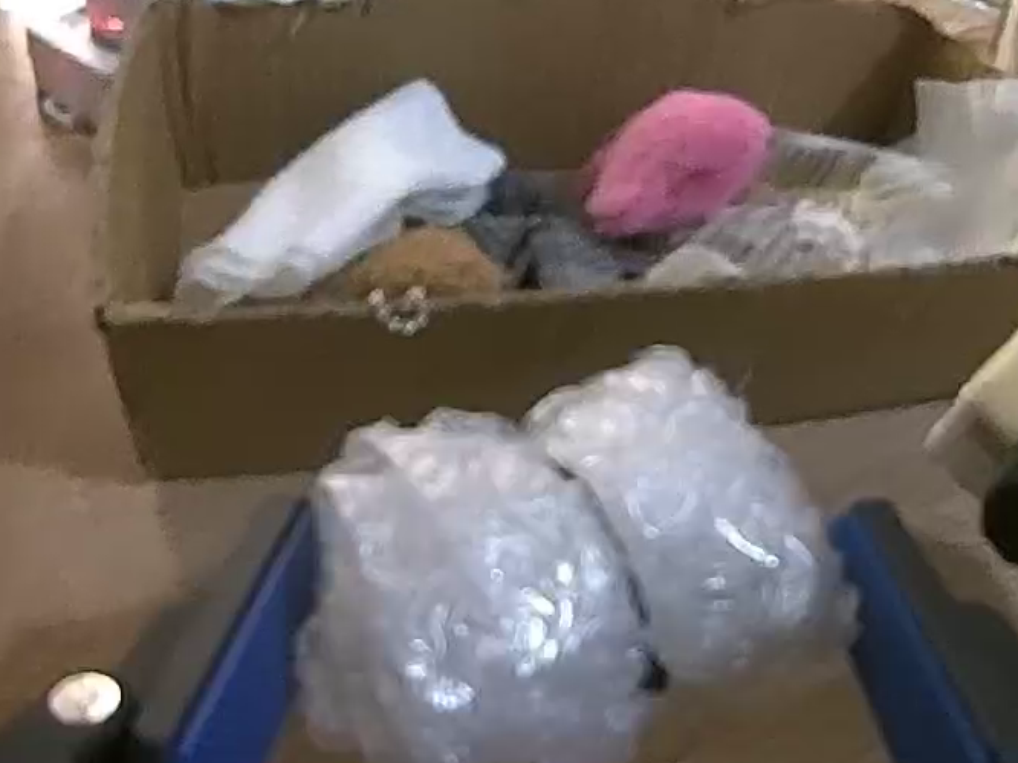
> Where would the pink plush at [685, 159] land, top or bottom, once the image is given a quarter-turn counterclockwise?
top
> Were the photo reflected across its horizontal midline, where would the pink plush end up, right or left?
right
